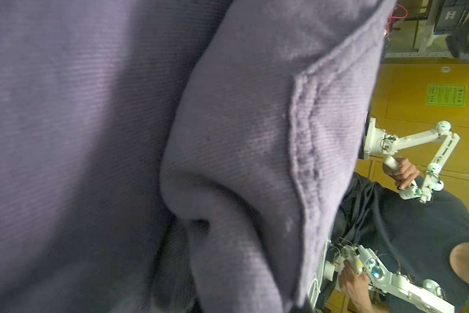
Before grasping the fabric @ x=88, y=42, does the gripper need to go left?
yes
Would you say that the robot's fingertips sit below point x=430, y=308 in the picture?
no
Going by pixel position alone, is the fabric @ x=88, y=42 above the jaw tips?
yes
